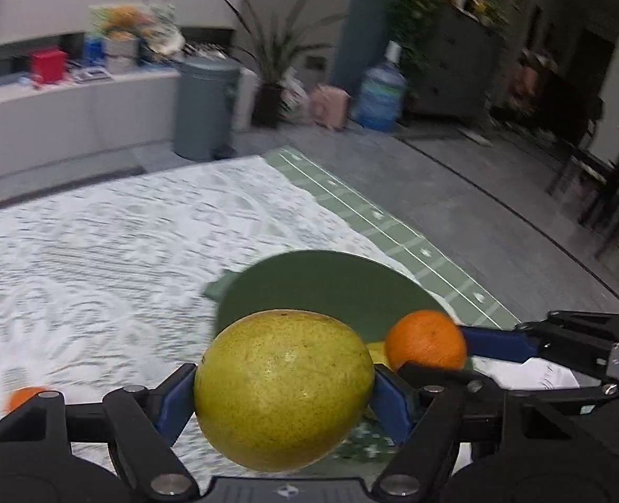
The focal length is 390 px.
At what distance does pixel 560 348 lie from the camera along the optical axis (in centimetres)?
17.9

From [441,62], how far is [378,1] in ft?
2.189

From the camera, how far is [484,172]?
93.59 inches

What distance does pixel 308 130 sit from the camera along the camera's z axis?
2.097m

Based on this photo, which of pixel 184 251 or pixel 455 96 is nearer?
pixel 184 251

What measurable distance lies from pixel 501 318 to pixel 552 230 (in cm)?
191.3

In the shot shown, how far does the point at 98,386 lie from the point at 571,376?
543 mm

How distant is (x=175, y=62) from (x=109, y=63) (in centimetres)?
29.9

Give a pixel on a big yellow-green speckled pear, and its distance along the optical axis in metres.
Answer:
(285, 389), 0.117 metres

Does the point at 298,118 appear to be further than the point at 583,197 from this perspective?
No

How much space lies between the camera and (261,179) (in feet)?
1.972

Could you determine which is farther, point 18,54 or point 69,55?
point 69,55

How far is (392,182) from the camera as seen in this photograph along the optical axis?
1802mm

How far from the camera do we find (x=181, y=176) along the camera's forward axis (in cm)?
55.9

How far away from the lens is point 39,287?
328 mm

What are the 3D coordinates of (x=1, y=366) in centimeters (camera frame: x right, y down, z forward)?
(-26.4, 9.4, 24.8)

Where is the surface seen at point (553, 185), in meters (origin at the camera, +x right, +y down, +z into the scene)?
(1.899, -0.542, 2.584)

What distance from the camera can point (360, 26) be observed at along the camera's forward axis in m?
2.246
